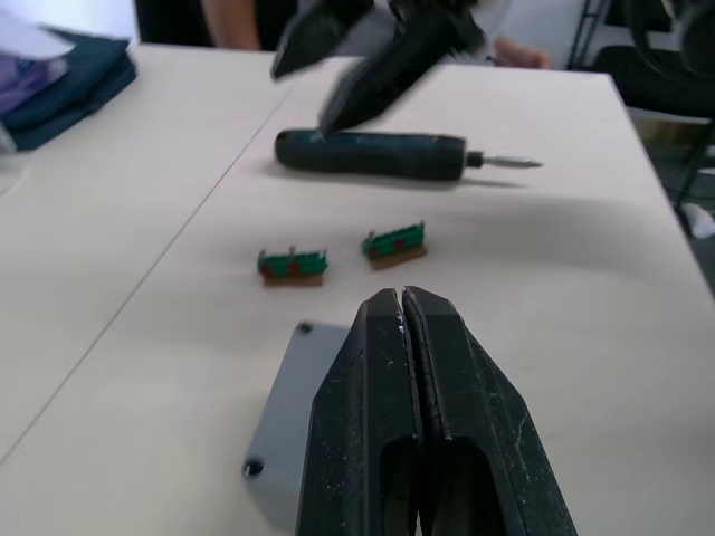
The surface at (188, 254) vs the surface at (32, 87): is the first one nearer the camera? Yes or no? -> yes
Which is nearer to the camera, would you say: the surface at (421, 279) or the surface at (383, 161)? -> The nearer to the camera, of the surface at (421, 279) and the surface at (383, 161), is the surface at (421, 279).
Check if the surface at (40, 65) is closer to camera than the surface at (456, 153). Yes or no? -> no
What distance separates the surface at (688, 254) from the surface at (32, 87)? -> The distance separating the surface at (688, 254) and the surface at (32, 87) is roughly 609 mm.
how about the surface at (688, 254), is it farther than 750 mm from the camera
Yes or no? -> no
